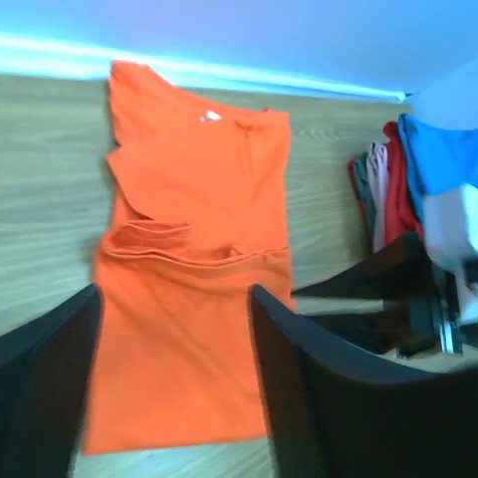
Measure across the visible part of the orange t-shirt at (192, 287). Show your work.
Actual size ≈ 37.3 cm
Endpoints: (183, 444), (204, 99)
Size in the image = sqrt((204 - 183)^2 + (444 - 99)^2) = 346 px
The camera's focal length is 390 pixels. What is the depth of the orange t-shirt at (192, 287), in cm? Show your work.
Depth = focal length * actual size / size in the image = 390 * 37.3 / 346 = 42.0 cm
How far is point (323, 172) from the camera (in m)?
0.557
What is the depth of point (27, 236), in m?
0.337
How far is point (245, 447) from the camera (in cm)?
39.3
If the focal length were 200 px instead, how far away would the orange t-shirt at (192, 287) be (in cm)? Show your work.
Depth = focal length * actual size / size in the image = 200 * 37.3 / 346 = 21.6 cm
